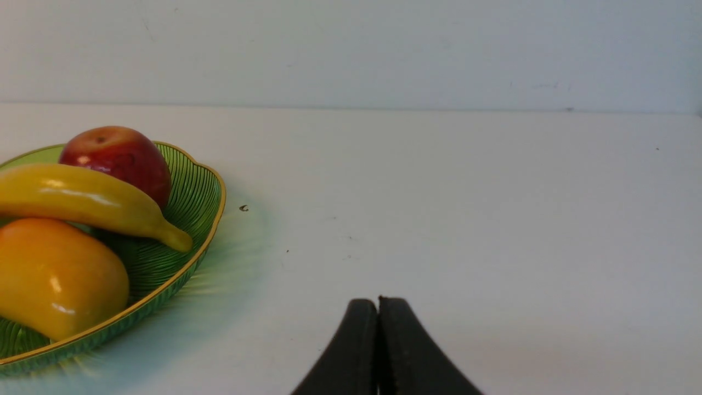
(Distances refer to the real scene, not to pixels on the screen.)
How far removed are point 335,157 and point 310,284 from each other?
0.174 metres

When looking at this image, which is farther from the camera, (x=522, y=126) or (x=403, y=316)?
(x=522, y=126)

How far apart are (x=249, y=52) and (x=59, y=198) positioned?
0.301m

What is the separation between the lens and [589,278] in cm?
33.3

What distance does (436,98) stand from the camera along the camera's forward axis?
22.07 inches

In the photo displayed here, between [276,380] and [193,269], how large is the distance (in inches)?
3.51

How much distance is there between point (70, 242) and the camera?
28.8 cm

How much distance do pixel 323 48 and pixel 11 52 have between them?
35.7cm

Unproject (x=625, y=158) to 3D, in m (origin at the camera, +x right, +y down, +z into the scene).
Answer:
(0.242, -0.044, 0.459)

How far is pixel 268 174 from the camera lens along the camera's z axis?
18.07 inches

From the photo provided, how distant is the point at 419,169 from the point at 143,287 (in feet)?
0.814

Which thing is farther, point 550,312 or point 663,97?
point 663,97

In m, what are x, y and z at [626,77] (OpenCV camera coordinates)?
(0.279, -0.137, 0.527)

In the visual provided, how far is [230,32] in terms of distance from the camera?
0.531m

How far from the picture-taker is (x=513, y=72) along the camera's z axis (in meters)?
0.536

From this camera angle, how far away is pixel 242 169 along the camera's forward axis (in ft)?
1.530

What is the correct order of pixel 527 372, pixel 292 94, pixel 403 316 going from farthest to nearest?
pixel 292 94, pixel 527 372, pixel 403 316

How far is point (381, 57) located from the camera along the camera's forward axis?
1.760 feet

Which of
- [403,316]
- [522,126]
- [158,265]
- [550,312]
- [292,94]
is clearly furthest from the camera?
[292,94]

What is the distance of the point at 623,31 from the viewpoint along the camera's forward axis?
1.642 ft

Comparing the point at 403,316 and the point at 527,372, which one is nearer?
the point at 403,316

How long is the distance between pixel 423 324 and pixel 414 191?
0.481 feet

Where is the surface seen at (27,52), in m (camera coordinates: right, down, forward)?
(-0.377, -0.174, 0.562)
